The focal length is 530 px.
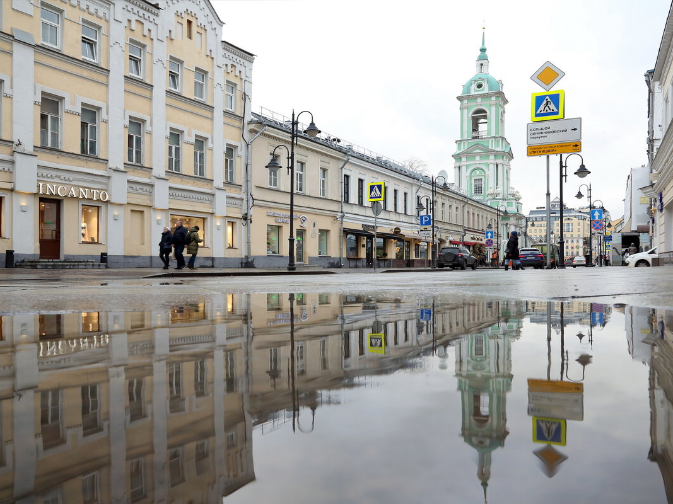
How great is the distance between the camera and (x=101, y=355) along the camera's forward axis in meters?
1.66

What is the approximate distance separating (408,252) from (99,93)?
29694 mm

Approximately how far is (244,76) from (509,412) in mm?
29775

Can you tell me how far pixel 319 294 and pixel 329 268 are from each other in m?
28.9

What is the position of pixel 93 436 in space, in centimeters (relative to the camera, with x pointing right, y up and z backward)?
(-39, -29, -85)

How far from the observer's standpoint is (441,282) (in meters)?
7.89

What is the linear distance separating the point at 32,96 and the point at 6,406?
70.1 feet

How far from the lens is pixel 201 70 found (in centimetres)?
2633

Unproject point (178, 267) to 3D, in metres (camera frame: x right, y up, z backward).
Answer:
(-5.71, -0.56, -19.23)

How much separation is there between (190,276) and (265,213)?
48.6 ft

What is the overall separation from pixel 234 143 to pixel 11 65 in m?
11.2

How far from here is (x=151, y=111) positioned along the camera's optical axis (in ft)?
77.0

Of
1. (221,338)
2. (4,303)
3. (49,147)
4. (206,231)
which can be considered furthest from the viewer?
(206,231)

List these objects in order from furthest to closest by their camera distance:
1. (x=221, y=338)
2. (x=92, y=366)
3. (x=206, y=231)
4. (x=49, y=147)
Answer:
1. (x=206, y=231)
2. (x=49, y=147)
3. (x=221, y=338)
4. (x=92, y=366)

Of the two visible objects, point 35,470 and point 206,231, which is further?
point 206,231

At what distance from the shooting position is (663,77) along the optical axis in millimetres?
25384

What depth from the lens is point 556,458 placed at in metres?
0.76

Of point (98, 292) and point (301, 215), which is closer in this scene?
point (98, 292)

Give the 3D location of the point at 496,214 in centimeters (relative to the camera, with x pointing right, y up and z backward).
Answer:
(2144, 502, -7107)

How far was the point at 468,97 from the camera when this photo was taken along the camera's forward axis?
235ft

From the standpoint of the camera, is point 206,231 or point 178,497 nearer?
point 178,497

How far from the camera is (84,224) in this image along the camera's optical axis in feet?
68.3

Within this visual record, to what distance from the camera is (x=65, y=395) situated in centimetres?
111
